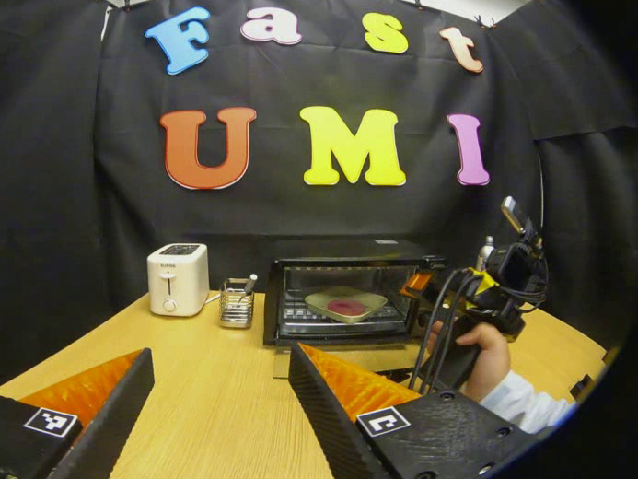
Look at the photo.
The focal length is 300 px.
nearest pick (the point at x=136, y=84, the cream plate located at x=345, y=306):
The cream plate located at x=345, y=306.
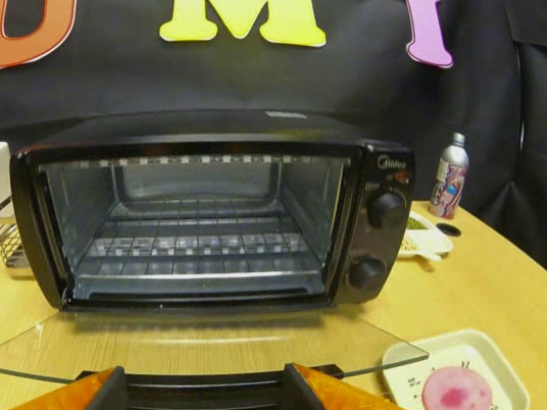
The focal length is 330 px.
nearest pick (the black electric oven located at x=211, y=210, the metal bottle located at x=450, y=175):
The black electric oven.
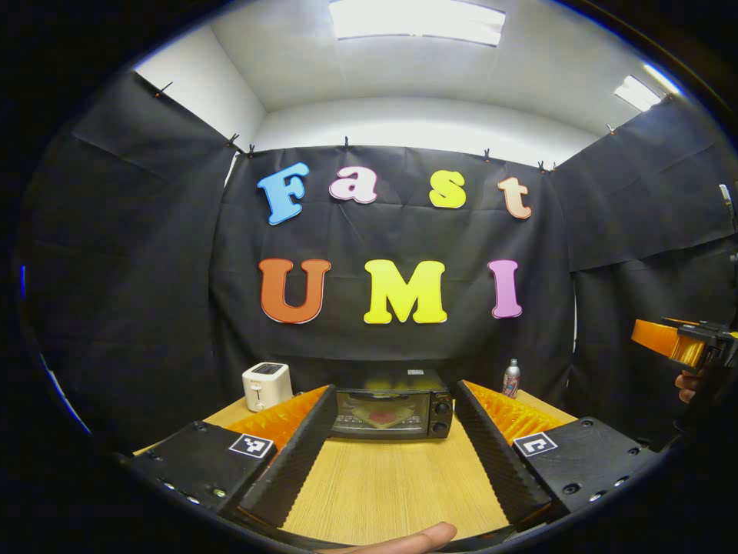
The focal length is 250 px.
nearest pick (the point at x=504, y=304, the oven located at x=392, y=414):
The oven located at x=392, y=414.
